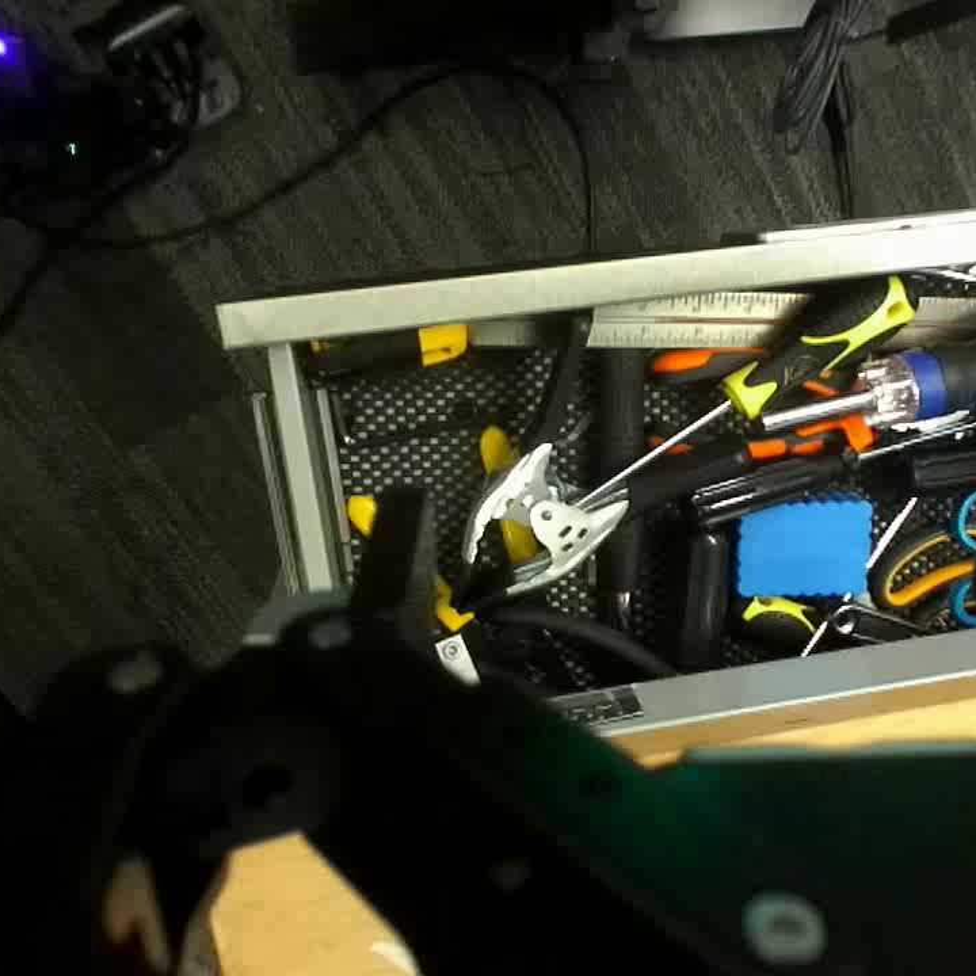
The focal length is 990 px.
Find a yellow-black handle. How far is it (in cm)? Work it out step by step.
Position in the image: (847, 320)
Endpoints: (725, 392), (906, 284)
Size in pixels = √((906 - 725)² + (392 - 284)²) = 211 px
Physical size ≈ 9.8 cm
Distance from the camera = focal length · physical size / size in pixels = 990 · 9.8 / 211 = 46.0 cm
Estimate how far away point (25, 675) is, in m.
1.308
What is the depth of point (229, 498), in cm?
129.2
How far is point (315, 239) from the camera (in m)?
1.246
